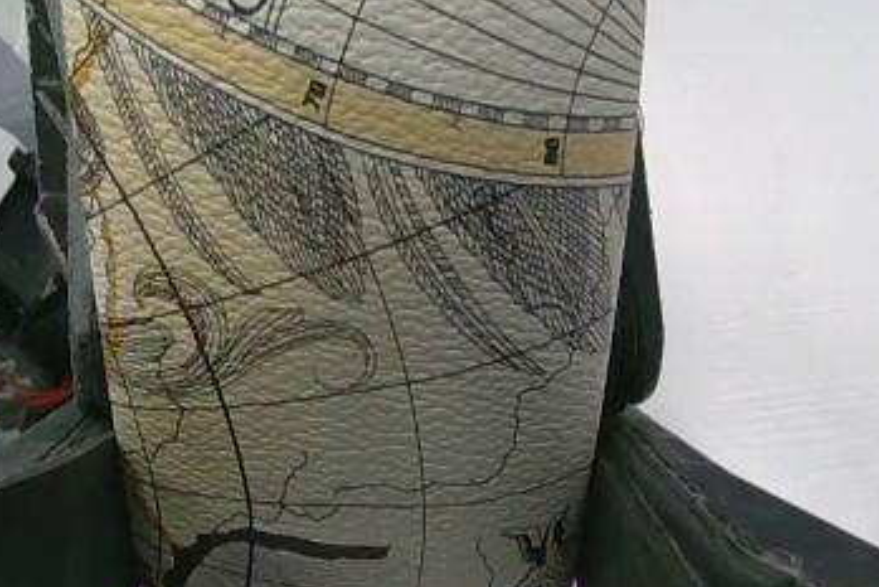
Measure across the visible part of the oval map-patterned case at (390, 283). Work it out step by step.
Physical size ≈ 5.5 cm
Edge pixels: (96, 283), (615, 283)
Apparent size = 615 - 96 = 519 px
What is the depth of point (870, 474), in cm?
40.3
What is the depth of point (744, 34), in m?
0.576
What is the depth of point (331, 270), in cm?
10.0
